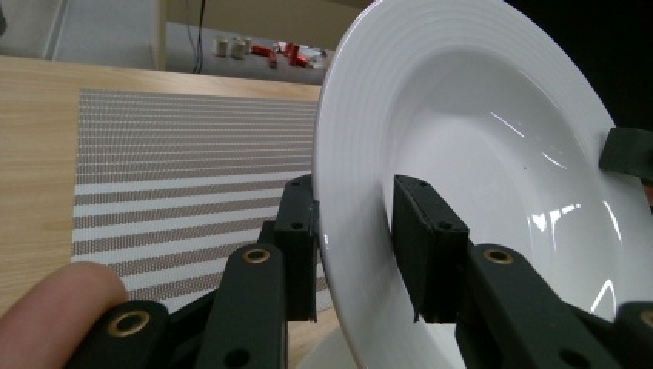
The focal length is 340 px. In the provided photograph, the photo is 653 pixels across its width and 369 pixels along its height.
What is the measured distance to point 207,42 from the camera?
204.6 centimetres

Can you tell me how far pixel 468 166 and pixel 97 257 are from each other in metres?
0.235

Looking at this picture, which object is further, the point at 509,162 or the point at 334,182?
the point at 509,162

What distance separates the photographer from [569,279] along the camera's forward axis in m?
0.172

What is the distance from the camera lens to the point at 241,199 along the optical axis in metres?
0.298

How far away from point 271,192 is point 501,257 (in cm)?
26.4

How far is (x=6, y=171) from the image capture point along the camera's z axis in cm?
24.5

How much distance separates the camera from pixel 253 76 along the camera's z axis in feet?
6.358

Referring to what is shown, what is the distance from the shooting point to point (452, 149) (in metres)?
0.166

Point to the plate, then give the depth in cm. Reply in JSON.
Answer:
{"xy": [476, 154], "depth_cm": 17.3}

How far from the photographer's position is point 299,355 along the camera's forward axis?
21.3 cm

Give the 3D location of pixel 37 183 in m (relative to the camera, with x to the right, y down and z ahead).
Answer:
(-0.213, -0.001, 0.245)

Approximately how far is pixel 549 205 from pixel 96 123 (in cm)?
37.0

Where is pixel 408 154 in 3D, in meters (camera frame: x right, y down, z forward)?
(0.036, -0.013, 0.146)

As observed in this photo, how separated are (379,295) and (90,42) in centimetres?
213.8

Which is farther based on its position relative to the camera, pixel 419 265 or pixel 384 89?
pixel 384 89

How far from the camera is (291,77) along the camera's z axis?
209.0 centimetres

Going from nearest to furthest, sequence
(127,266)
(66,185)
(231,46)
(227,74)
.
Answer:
(127,266), (66,185), (227,74), (231,46)
